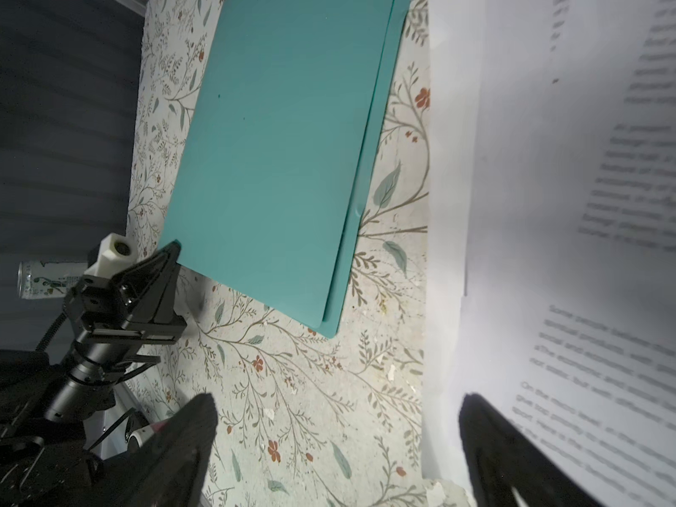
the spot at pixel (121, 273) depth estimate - 31.1 cm.
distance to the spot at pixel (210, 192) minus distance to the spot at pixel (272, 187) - 6.7 cm.
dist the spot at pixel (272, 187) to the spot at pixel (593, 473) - 27.6 cm.
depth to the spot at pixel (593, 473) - 12.9 cm.
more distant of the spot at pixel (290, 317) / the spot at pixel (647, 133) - The spot at pixel (290, 317).
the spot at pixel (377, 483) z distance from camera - 19.9 cm.
